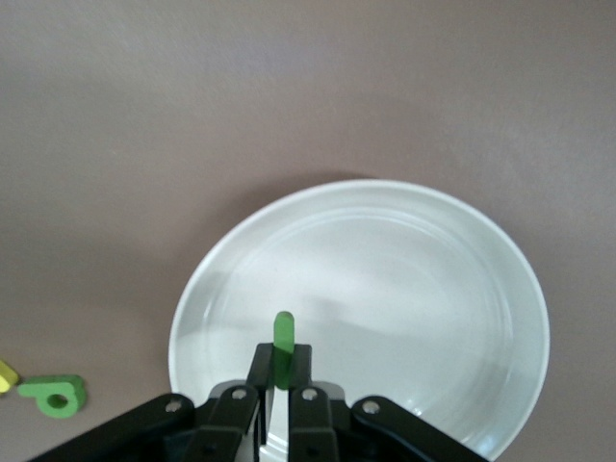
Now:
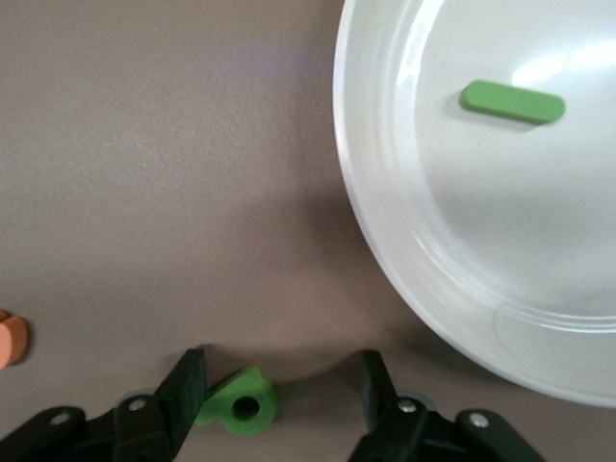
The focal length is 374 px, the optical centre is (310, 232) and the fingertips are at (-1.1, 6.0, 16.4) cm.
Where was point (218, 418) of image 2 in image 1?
[36, 397]
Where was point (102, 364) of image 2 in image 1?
out of view
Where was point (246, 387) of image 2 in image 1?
[63, 390]
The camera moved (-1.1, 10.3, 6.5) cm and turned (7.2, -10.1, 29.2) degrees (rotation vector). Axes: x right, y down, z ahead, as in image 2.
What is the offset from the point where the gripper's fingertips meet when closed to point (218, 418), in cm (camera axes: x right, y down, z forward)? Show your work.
In image 1: (36, 397)
Lens distortion: small
With the camera's turn undone = (36, 397) rotated by (-7.2, 10.1, -29.2) degrees = (228, 537)
Parallax in y = 537 - 418 = 119 px
Pixels from centre = 537 - 232 = 305 px
Depth = (focal length * move down - pixels from centre * move ahead) / parallax = (374 * 10.3 - 305 * 6.5) / 119 = (3852.2 - 1982.5) / 119 = 1869.7 / 119 = 15.7 cm
Right of the camera = (x - centre x) * depth / focal length = (218 - 310) * 15.7 / 374 = -3.9 cm
Down from the camera = (y - centre y) * depth / focal length = (418 - 232) * 15.7 / 374 = 7.8 cm
From the fingertips = (right, down, depth) - fingertips = (-3.9, 7.8, 15.7) - (-1.1, 6.0, 16.4) = (-2.8, 1.8, -0.7) cm
Between the fingers? maybe
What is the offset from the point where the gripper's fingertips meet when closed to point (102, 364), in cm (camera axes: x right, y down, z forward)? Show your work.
In image 1: out of view, so can't triangulate
Depth by eye ~ 15.6 cm
Right of the camera ~ -8.8 cm
Down from the camera ~ 5.6 cm
From the fingertips = (right, down, depth) - fingertips = (-8.8, 5.6, 15.6) - (-1.1, 6.0, 16.4) = (-7.7, -0.4, -0.8) cm
Between the fingers? no
